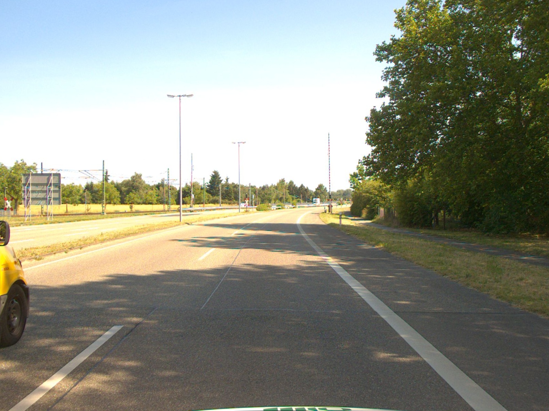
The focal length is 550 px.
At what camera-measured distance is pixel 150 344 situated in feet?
20.2

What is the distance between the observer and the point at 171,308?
802cm

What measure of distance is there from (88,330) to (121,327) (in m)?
0.39

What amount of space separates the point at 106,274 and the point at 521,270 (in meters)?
9.96

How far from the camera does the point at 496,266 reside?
14.5 meters

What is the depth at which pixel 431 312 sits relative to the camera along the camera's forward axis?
790cm

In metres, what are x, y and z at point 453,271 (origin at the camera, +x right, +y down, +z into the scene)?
(3.91, 1.38, 12.09)

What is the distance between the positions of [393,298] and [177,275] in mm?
4761

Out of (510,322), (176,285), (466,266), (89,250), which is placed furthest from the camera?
(89,250)

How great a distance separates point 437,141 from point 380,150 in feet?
13.3

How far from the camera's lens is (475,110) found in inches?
1096

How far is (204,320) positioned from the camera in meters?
7.32

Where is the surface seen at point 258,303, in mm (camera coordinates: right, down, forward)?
(-249, 1433, 8460)

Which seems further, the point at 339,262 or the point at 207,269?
the point at 339,262

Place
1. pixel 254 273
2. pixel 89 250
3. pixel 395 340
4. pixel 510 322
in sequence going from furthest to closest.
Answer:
pixel 89 250 → pixel 254 273 → pixel 510 322 → pixel 395 340

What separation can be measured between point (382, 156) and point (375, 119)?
7.46 ft

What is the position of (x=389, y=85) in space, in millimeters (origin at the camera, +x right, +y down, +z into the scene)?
(7756, -7694, 37088)

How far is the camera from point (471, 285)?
10.6m

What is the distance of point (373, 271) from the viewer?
12932 millimetres

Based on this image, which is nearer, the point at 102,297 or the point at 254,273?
the point at 102,297

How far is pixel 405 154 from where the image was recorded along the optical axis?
32574 mm

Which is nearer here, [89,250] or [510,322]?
[510,322]

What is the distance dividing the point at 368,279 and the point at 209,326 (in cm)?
527
